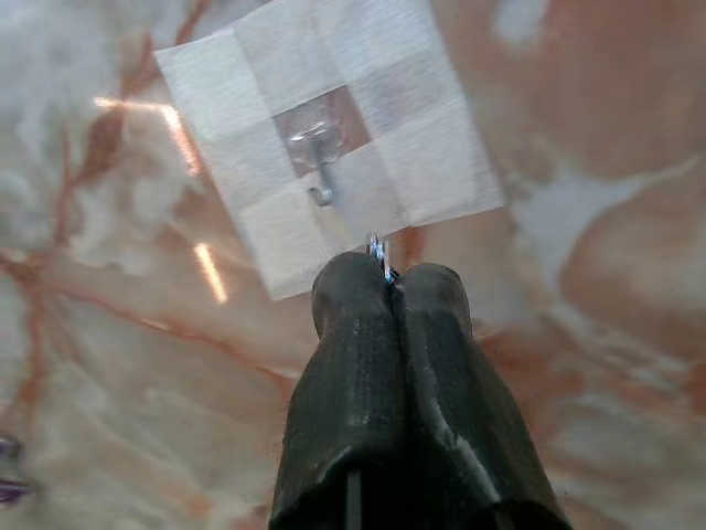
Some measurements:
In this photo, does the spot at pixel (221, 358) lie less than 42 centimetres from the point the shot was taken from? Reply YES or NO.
YES.
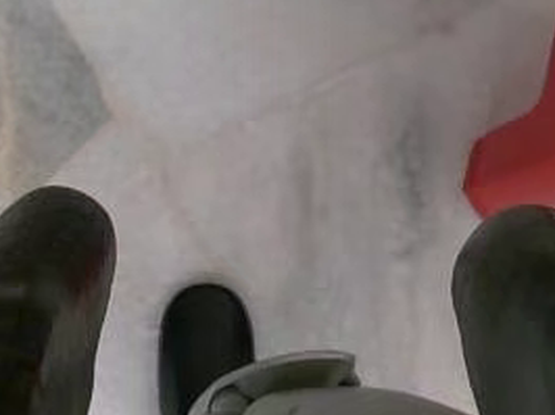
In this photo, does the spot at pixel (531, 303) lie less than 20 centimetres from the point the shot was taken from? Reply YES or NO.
YES.
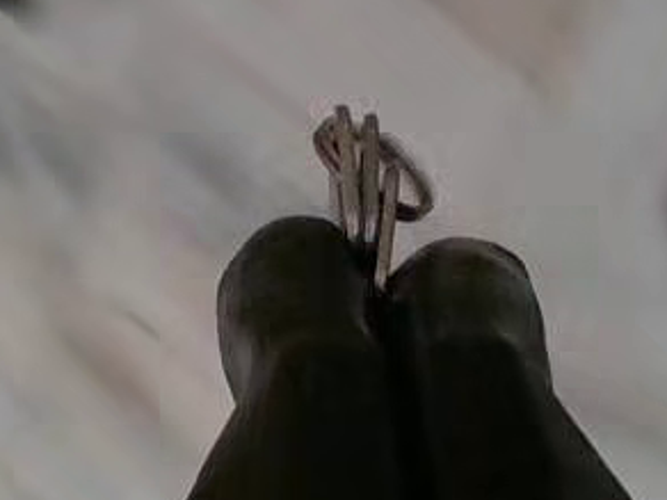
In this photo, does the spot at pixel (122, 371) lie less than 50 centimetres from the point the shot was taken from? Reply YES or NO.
NO.
